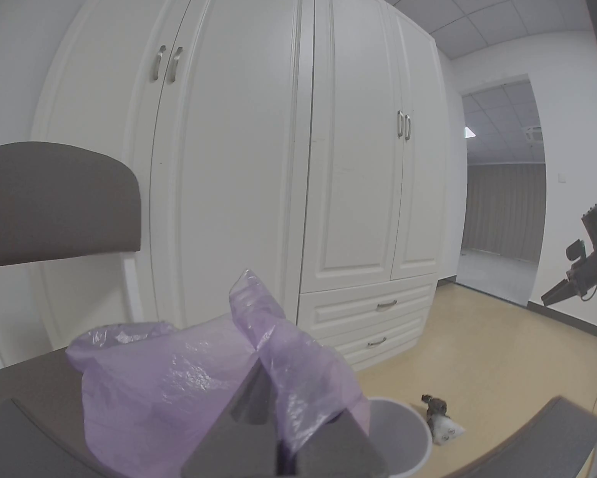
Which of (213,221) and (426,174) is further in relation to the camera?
(426,174)

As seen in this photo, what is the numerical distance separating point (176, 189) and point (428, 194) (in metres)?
0.932

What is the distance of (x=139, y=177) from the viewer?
0.366 meters

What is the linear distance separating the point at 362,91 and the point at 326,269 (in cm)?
60.7

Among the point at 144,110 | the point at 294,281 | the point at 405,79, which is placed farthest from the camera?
the point at 405,79

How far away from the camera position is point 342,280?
643mm

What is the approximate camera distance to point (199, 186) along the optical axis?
0.429m

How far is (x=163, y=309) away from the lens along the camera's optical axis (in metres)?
0.429

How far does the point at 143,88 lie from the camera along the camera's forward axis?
0.327 meters

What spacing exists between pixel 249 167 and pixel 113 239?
0.345 metres

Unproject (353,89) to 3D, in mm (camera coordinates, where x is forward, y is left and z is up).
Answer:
(556, -187, 490)

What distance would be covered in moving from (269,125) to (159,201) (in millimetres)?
331

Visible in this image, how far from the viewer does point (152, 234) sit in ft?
1.304

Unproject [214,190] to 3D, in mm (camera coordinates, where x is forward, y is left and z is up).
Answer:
(445, 198, 116)

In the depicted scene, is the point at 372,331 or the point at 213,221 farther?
the point at 372,331

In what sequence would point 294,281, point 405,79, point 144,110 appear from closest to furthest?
point 144,110, point 294,281, point 405,79

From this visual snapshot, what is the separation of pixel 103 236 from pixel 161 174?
0.189 m

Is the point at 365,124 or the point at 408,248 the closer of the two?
the point at 365,124

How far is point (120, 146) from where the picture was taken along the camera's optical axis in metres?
0.333

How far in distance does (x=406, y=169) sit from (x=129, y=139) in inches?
34.69

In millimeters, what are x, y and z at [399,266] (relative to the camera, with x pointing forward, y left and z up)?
(760, -410, -108)

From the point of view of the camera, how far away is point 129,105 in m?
0.322

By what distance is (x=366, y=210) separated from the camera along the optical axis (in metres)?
0.643
